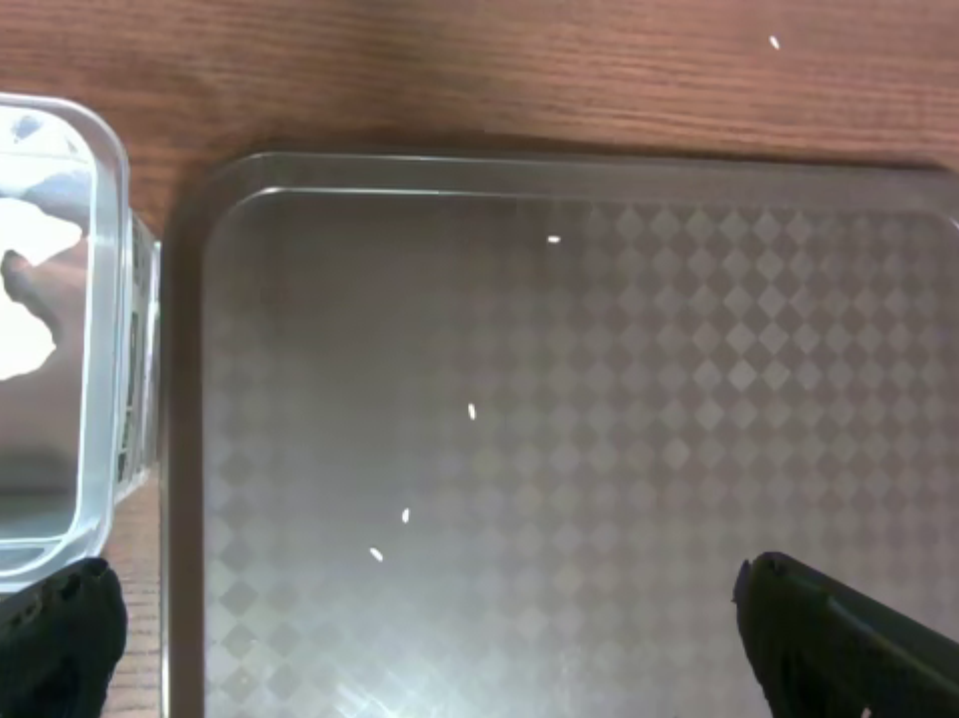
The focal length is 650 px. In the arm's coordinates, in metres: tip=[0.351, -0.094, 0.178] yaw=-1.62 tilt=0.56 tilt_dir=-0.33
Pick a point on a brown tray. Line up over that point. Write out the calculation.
Brown tray: pixel (649, 369)
Going straight down, the gripper lands at: (347, 472)
Error right in the image ≈ 0.138 m
Error up in the image ≈ 0.048 m
Image right, in the arm's axes = (cos(yaw), sin(yaw)) = (cos(-1.62), sin(-1.62)) = (-0.049, -0.999)
Image up, in the arm's axes = (-sin(yaw), cos(yaw)) = (0.999, -0.049)
Move = error right × image right + error up × image up = 0.138 × (-0.049, -0.999) + 0.048 × (0.999, -0.049) = (0.041, -0.140) m
Goal = tip + move = (0.351, -0.094) + (0.041, -0.140) = (0.392, -0.234) m
Length of the move = √(0.041² + (-0.140)²) = 0.146 m
Lined up before moving (within 0.02 m)? 0.146 ≥ 0.02, so no
